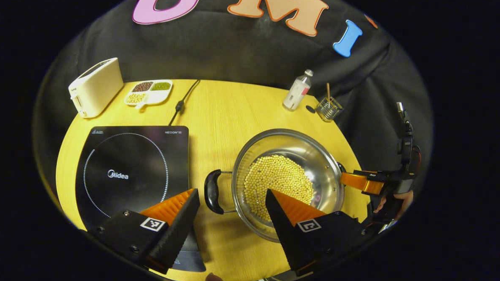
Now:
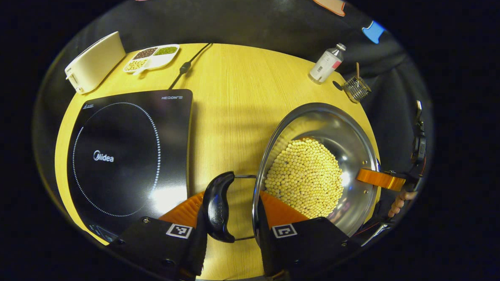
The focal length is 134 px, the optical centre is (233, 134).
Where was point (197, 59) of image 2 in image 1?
[188, 97]
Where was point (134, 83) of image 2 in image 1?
[136, 116]
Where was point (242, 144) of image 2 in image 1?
[228, 169]
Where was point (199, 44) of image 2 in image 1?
[189, 80]
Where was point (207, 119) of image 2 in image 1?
[199, 149]
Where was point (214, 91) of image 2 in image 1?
[203, 126]
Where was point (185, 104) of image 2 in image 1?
[183, 138]
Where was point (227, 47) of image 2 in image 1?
[212, 85]
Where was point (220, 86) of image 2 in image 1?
[208, 122]
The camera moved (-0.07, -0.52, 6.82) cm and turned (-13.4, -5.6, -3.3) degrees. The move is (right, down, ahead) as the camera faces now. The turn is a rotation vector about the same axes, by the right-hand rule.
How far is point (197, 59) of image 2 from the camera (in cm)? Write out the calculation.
Match in image 1: (188, 97)
Lens distortion: too large to triangulate
Depth ~ 29.6 cm
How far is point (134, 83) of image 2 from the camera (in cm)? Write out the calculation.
Match in image 1: (136, 116)
Lens distortion: too large to triangulate
Depth ~ 23.4 cm
